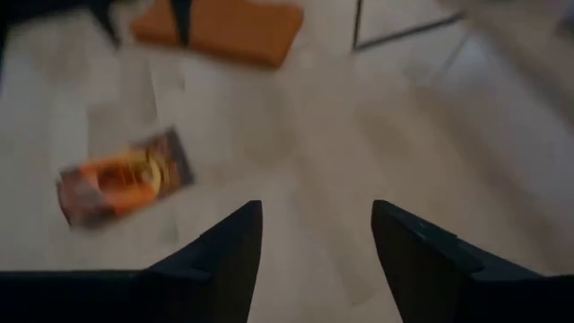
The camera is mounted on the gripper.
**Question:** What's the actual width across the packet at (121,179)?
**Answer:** 6.4 centimetres

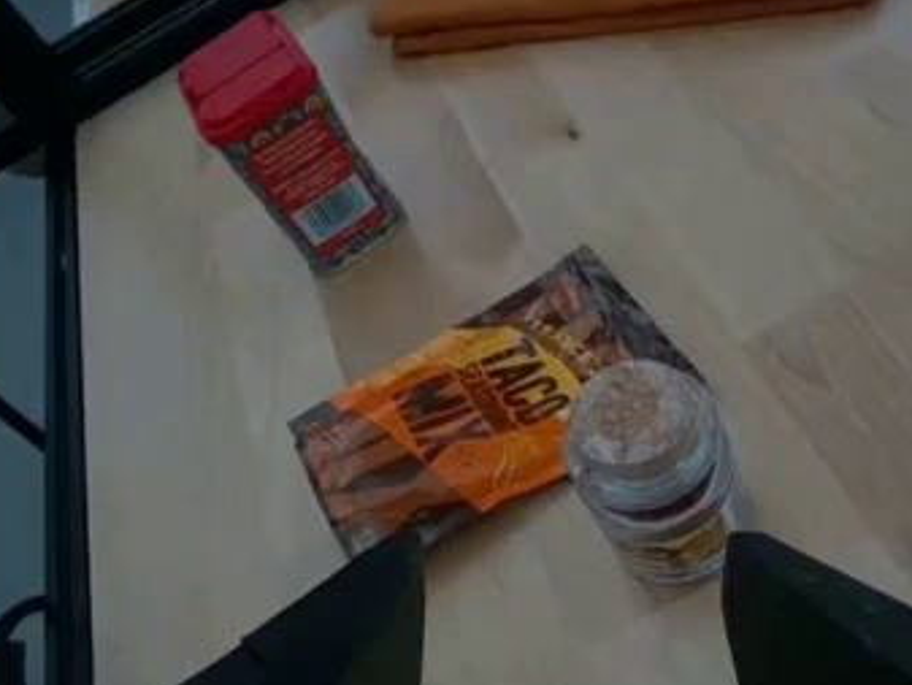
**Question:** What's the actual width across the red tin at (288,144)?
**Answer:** 4.2 centimetres

